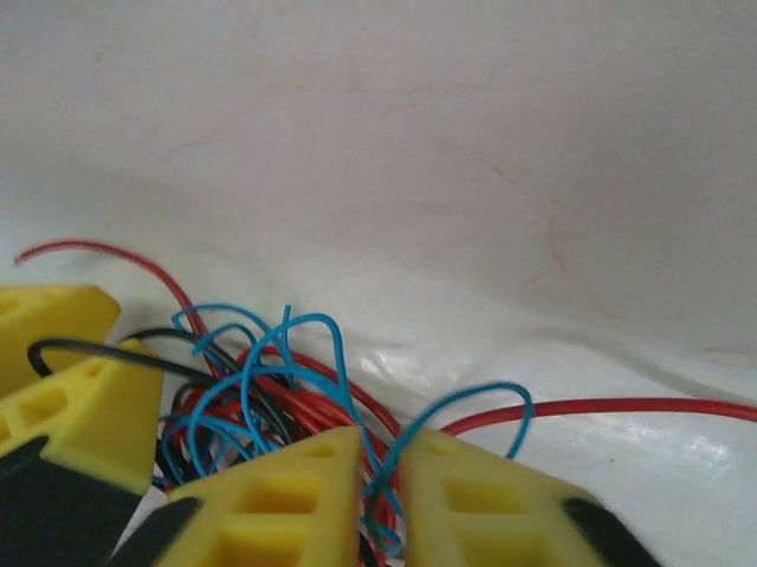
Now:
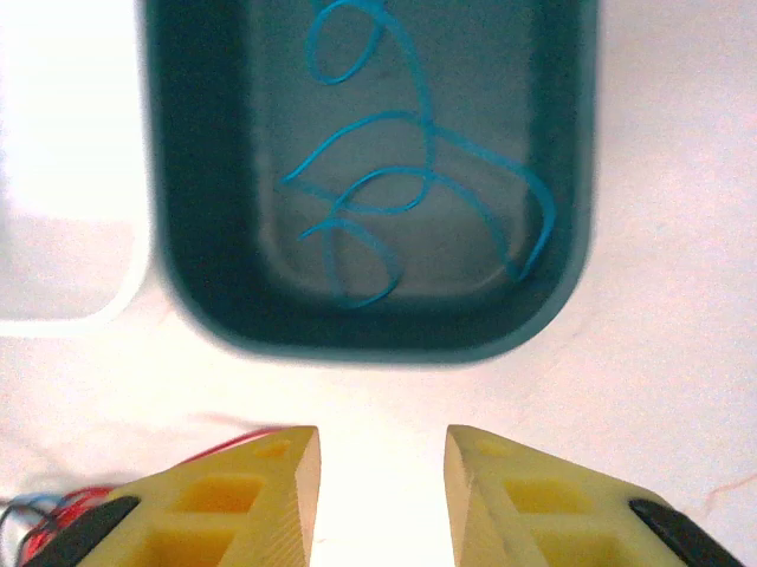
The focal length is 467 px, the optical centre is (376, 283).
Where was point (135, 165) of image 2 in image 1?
out of view
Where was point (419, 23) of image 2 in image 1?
out of view
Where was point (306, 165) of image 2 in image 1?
out of view
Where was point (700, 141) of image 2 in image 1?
out of view
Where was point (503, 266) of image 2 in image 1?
out of view
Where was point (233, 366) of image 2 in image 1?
out of view
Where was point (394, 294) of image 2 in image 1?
out of view
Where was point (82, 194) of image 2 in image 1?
out of view
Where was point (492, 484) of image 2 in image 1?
on the gripper
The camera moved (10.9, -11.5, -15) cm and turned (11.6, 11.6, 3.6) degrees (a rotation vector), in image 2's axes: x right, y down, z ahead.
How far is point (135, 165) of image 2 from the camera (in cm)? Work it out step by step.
Same point in image 1: out of view, so can't triangulate
Estimated depth ~ 25.9 cm
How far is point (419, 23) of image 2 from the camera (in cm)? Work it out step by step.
Same point in image 1: out of view, so can't triangulate
Estimated depth ~ 21.3 cm
